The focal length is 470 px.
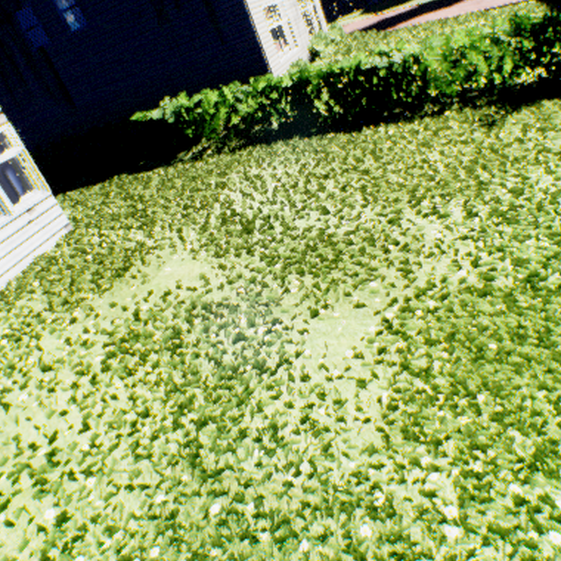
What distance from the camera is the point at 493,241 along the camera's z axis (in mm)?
6112

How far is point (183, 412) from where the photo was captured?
491 cm

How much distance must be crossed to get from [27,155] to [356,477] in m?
8.84

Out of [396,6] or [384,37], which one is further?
[396,6]

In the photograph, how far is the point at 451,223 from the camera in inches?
261

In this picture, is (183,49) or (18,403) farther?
(183,49)

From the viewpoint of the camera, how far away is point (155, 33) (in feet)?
51.9

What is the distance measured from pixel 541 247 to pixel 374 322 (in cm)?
227

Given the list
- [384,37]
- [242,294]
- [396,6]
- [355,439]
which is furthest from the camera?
[396,6]

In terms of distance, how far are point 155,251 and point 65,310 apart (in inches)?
70.4

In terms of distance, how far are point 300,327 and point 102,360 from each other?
248 centimetres

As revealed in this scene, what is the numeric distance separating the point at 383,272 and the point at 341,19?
119ft

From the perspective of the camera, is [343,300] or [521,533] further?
[343,300]

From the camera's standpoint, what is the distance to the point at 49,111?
19.0 meters

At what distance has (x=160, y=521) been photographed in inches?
159

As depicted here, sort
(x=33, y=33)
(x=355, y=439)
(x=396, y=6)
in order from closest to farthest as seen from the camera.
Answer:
1. (x=355, y=439)
2. (x=33, y=33)
3. (x=396, y=6)

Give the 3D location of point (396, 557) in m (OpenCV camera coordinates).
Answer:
(0.77, 1.80, 3.44)

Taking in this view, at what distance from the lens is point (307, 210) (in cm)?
813

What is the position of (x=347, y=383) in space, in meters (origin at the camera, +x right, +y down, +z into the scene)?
(0.65, 0.97, 4.81)

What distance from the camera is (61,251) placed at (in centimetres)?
925

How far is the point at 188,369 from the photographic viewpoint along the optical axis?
17.8 ft

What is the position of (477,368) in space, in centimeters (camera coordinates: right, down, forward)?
(182, 78, 456)

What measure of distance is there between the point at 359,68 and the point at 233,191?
4610 mm
